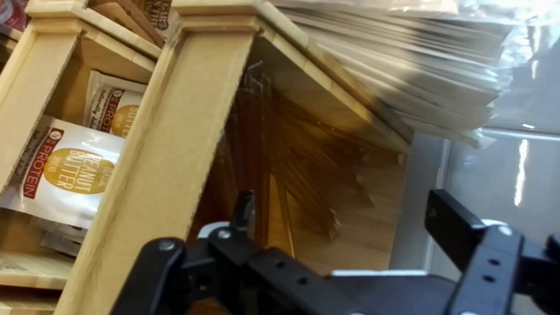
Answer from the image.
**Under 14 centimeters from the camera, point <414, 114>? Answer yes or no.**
No

